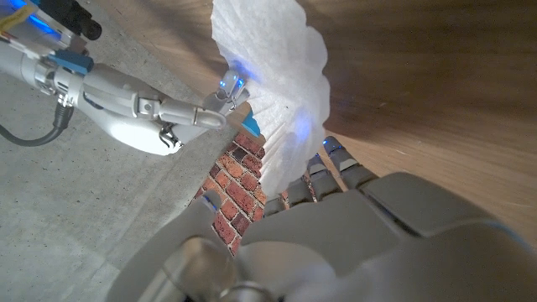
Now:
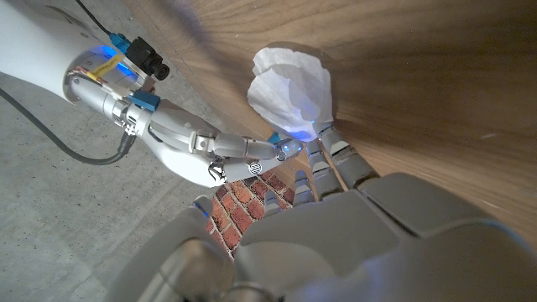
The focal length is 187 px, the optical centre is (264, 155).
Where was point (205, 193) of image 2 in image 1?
[200, 174]
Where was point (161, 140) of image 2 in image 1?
moved
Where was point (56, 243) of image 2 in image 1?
[65, 239]
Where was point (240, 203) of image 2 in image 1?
[233, 178]
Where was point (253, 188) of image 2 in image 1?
[244, 162]
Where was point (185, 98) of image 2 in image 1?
[163, 82]
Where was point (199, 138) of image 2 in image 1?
moved
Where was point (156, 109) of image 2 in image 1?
moved
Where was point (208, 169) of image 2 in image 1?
moved
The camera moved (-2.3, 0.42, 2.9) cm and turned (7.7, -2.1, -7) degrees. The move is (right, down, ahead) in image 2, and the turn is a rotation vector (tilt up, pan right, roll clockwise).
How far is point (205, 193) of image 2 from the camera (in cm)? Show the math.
Match in image 1: (200, 174)
Lens distortion: small
With the camera's turn undone = (200, 174) rotated by (-7.7, 2.1, 7) degrees = (203, 192)
Shift in x = 203 - 205 = -2 px, too small to triangulate
Depth by eye ≈ 98.2 cm
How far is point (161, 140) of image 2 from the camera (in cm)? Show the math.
Match in image 1: it moved, so can't triangulate
Depth by eye ≈ 20.2 cm
